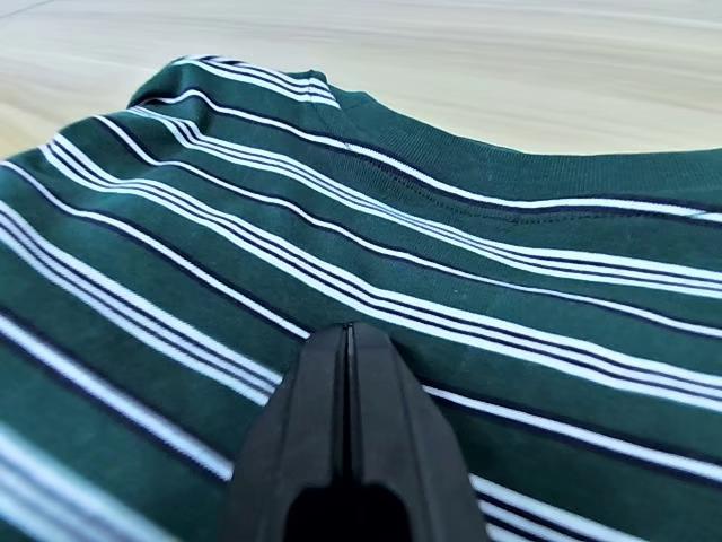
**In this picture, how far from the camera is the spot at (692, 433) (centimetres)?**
about 7.7 centimetres

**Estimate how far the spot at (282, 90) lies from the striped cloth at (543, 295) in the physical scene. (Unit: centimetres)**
about 14.8 centimetres

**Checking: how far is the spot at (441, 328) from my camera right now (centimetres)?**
about 9.5 centimetres

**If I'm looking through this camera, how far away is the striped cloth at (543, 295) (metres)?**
about 0.098 metres

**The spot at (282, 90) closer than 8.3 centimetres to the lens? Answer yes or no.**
no

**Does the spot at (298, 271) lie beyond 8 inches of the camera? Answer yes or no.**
no

